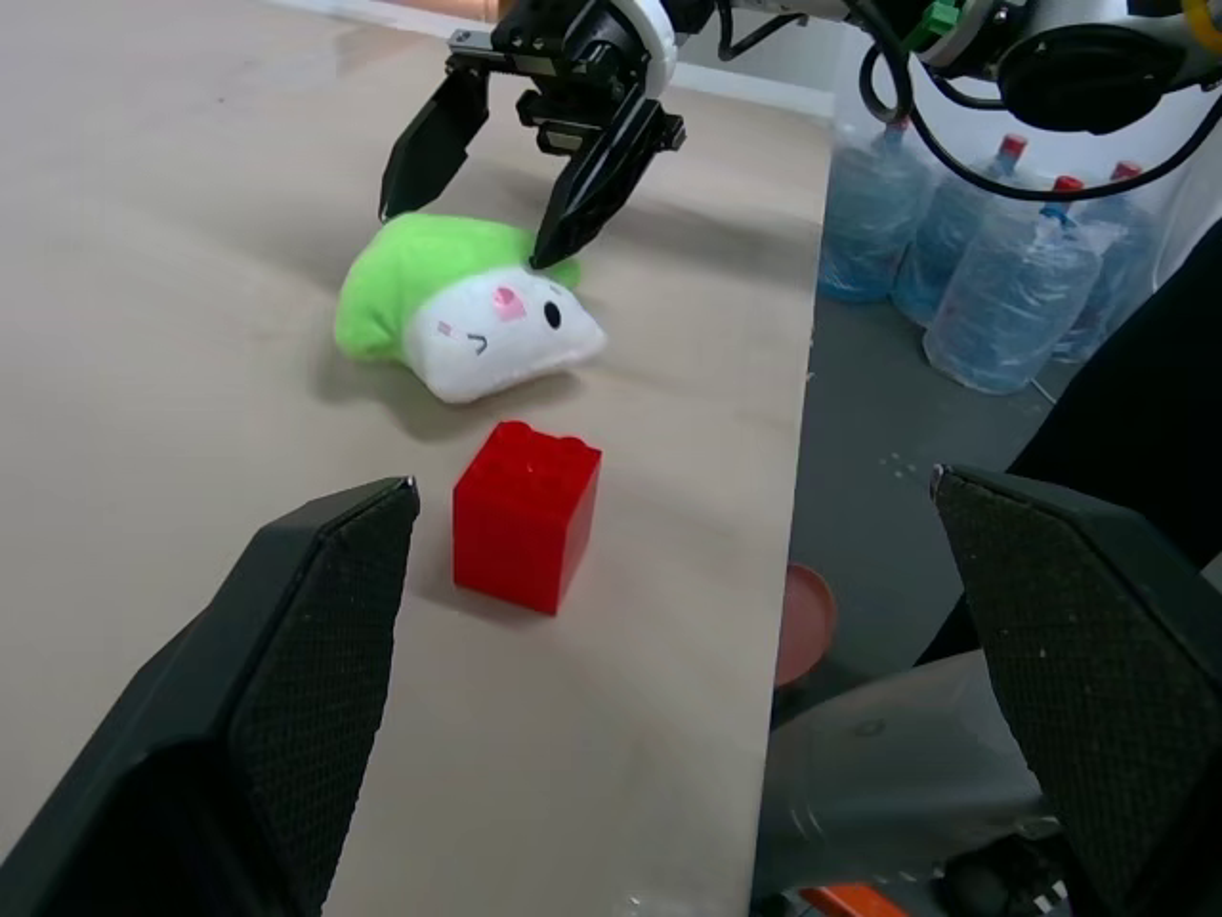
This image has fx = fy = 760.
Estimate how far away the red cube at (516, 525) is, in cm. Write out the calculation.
Physical size: about 4.7 cm
Opposite edges: (494, 596), (547, 434)
Size in the image = sqrt((547 - 494)^2 + (596 - 434)^2) = 170 px
Distance = focal length * physical size / size in the image = 760 * 4.7 / 170 = 21.0 cm
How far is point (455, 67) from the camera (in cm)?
32.3
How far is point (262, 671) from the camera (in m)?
0.06
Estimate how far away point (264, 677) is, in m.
0.06
